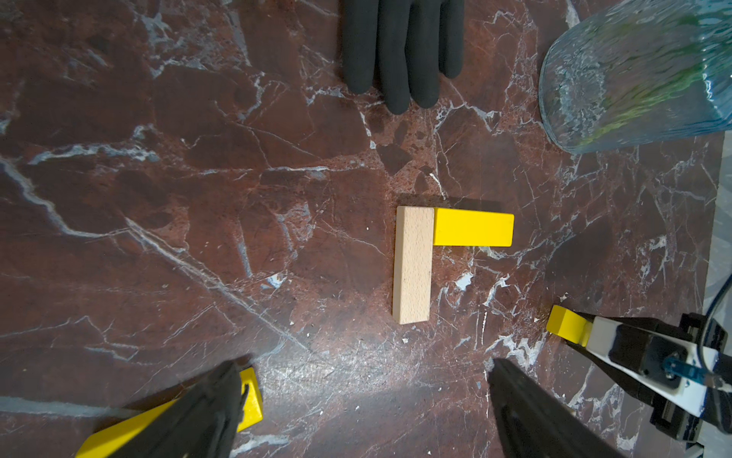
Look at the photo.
breadth of the yellow block at (463, 228) (millimeters) ... 29
